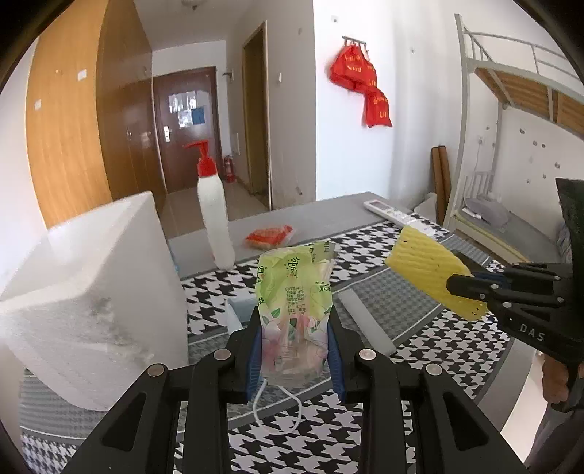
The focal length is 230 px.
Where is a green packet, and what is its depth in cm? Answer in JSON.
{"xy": [294, 291], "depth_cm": 11.6}
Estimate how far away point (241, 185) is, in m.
3.208
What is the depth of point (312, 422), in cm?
16.0
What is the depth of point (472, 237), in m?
1.086
